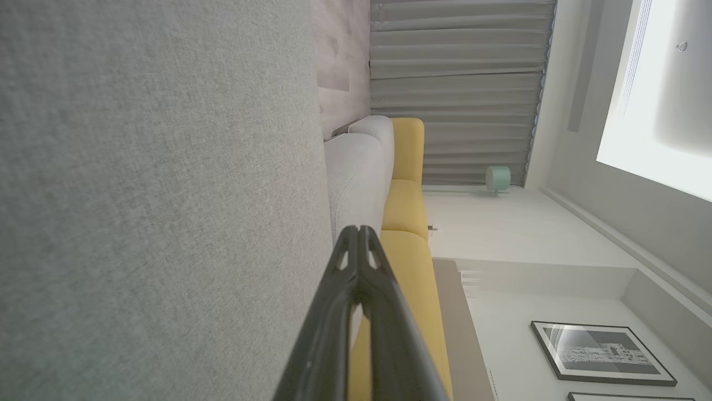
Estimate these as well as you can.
which is deeper point (518, 93) or point (95, 265) Probably point (518, 93).
How far does point (519, 106) sit from point (372, 101)? Use metres. Around 1.68 m.
If I'm looking through this camera, how far away is point (372, 101)? Use metres. Roughly 3.32 m.
Tell me the distance from the viewpoint to point (221, 243). Use metres. Close to 0.16 m.
how much behind point (157, 146) is point (519, 106)
Use metres. Depth difference is 2.95 m.
Would you say point (570, 44) sits under 4 m away from the camera? Write 1 for yes and 0 for no. 1
